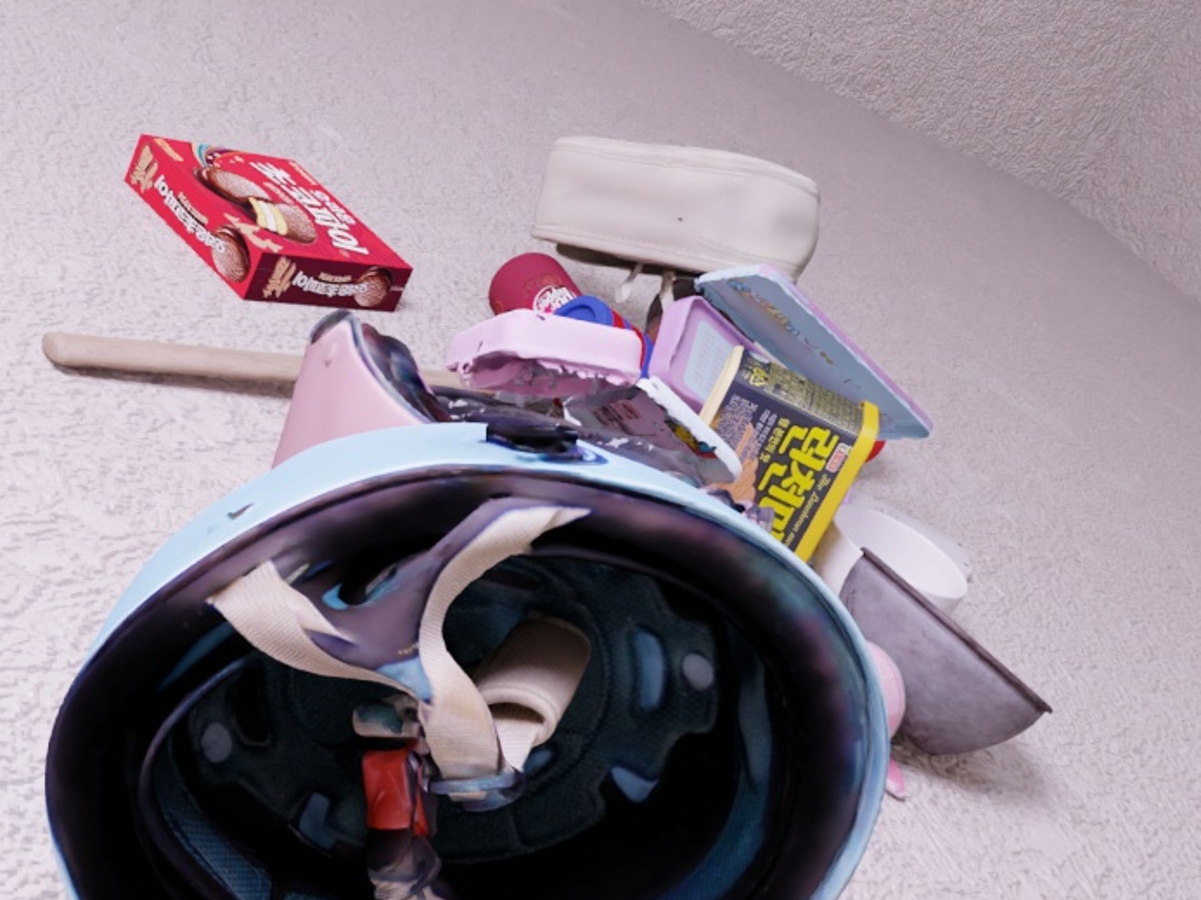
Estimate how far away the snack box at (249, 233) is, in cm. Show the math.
Edges: (139, 137), (398, 305)
True span ≈ 21.3 cm
Apparent span = √((398 - 139)² + (305 - 137)²) = 309 px
Focal length ≈ 1590 px
Depth = focal length × true span / apparent span = 1590 × 21.3 / 309 = 109.6 cm
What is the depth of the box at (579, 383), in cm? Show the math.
Edges: (450, 343), (740, 461)
True span ≈ 17.4 cm
Apparent span = √((740 - 450)² + (461 - 343)²) = 313 px
Depth = focal length × true span / apparent span = 1590 × 17.4 / 313 = 88.4 cm
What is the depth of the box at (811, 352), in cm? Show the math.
Edges: (650, 374), (928, 419)
True span ≈ 19.6 cm
Apparent span = √((928 - 650)² + (419 - 374)²) = 282 px
Depth = focal length × true span / apparent span = 1590 × 19.6 / 282 = 110.5 cm
